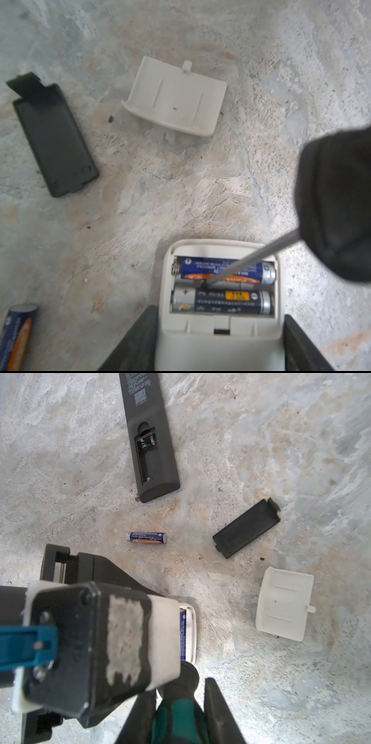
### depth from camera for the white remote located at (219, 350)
8.0 cm

